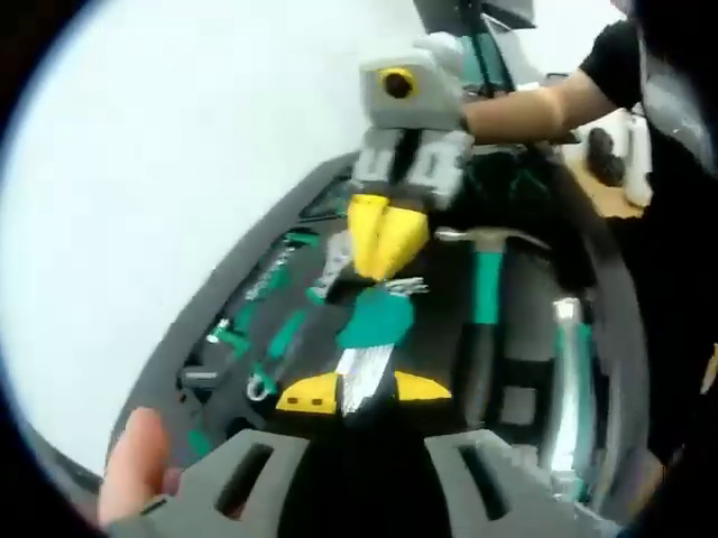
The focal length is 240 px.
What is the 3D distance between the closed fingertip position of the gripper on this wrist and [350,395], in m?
0.026

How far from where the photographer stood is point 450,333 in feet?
0.448

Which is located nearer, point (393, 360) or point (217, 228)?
point (393, 360)

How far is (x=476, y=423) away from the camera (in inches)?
3.60

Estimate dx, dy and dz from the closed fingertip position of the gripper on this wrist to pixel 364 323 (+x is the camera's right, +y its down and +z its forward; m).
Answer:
(0.003, -0.011, 0.043)

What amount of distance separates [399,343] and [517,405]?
3.25 inches

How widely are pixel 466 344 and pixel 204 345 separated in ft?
0.850

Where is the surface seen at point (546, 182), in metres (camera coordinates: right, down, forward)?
(0.221, -0.104, 0.211)

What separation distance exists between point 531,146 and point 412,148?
29.8 centimetres

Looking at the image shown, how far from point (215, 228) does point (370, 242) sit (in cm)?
46.7

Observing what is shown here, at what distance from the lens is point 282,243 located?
1.050ft

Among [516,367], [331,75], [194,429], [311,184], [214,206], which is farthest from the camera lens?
[331,75]

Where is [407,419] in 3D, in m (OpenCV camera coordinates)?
(0.015, 0.051, 0.067)

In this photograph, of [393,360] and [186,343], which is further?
[186,343]

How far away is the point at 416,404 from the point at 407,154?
0.569 ft

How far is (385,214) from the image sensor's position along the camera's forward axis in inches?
5.82

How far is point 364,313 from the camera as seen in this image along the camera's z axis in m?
0.174

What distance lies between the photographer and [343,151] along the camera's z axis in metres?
0.858

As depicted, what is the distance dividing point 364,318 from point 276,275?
0.461 feet

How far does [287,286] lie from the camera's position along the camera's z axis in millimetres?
236

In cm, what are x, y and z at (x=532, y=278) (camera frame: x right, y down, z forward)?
(11.9, 0.7, 13.8)

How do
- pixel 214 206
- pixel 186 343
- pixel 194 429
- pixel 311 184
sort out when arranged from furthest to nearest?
pixel 311 184, pixel 214 206, pixel 186 343, pixel 194 429

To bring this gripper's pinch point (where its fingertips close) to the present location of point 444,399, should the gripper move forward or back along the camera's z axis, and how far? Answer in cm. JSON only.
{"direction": "back", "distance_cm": 4.5}

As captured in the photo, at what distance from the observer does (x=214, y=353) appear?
0.200 meters

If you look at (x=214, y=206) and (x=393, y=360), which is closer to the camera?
(x=393, y=360)

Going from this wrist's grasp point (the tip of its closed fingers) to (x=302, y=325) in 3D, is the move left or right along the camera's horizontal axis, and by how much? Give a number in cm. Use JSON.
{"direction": "left", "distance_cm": 4.8}

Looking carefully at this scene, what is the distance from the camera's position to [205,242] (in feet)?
1.439
